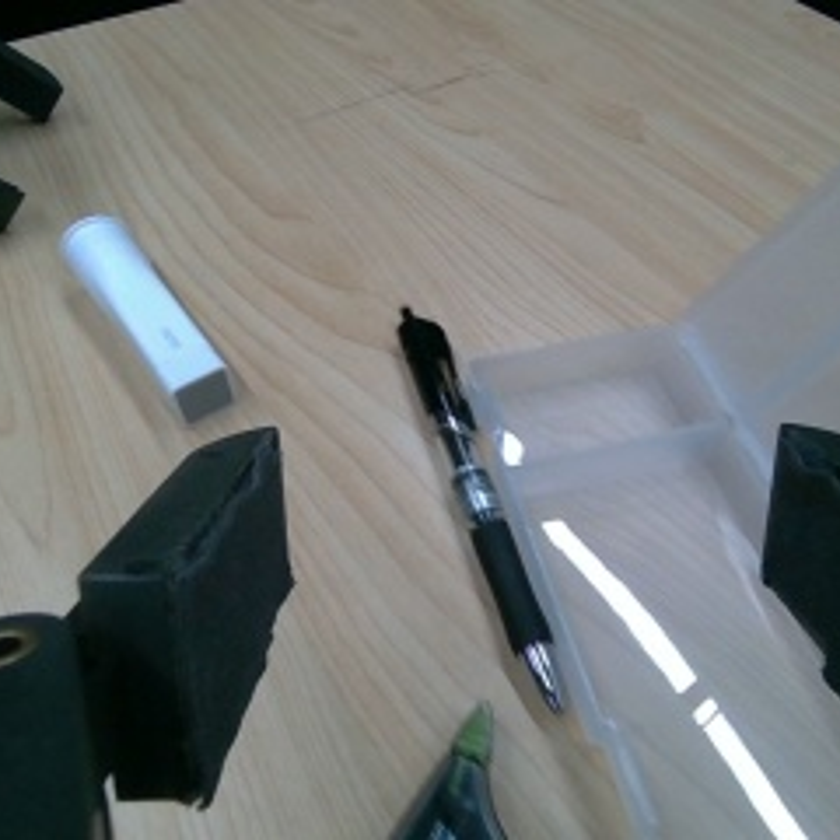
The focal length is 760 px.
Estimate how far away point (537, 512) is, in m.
0.230
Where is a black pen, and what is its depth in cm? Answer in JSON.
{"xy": [481, 491], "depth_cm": 22.4}
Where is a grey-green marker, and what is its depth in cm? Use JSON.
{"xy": [456, 789], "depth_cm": 17.0}
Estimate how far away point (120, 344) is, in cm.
26.9
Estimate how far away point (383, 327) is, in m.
0.277
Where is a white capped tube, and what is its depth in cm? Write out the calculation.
Pixel: (141, 316)
Opposite edges: (126, 332), (174, 297)
Apparent size = √((174 − 126)² + (332 − 297)²) = 59 px
Physical size ≈ 1.9 cm
Depth = focal length × physical size / apparent size = 760 × 1.9 / 59 = 24.5 cm
